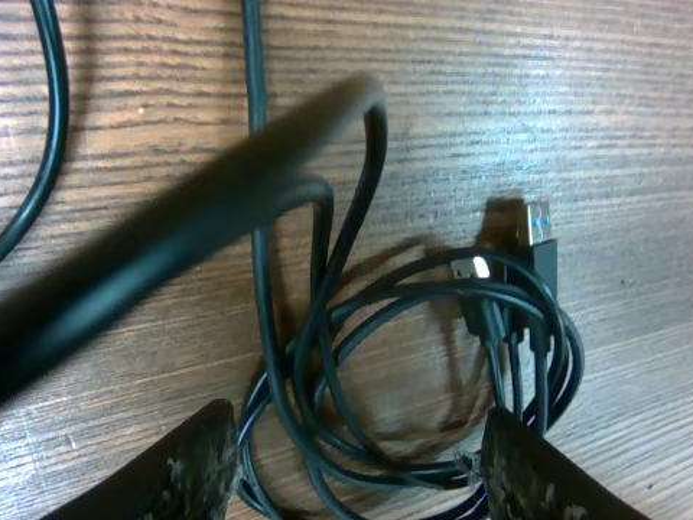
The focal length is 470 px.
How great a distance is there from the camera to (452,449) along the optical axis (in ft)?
0.568

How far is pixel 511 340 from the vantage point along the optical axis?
0.156 meters

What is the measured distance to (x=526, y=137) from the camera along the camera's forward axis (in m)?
0.143

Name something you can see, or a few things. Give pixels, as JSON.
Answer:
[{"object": "cables", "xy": [534, 270]}]

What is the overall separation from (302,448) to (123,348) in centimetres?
5.9

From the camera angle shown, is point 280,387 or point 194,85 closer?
point 194,85

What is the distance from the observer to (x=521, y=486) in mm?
73

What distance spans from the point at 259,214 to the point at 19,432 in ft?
0.250

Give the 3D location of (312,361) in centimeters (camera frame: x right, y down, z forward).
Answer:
(-1.0, 2.9, 13.5)

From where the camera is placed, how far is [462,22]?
0.124 meters

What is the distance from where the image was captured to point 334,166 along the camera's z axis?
0.122 m

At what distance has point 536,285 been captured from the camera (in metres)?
0.143

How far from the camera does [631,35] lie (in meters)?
0.148

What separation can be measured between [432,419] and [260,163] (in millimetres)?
107

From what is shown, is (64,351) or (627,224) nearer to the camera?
(64,351)

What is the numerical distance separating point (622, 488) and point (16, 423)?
0.869ft

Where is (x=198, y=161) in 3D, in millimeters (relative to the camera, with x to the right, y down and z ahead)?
(-34, -23, 110)

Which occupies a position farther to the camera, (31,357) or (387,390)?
(387,390)
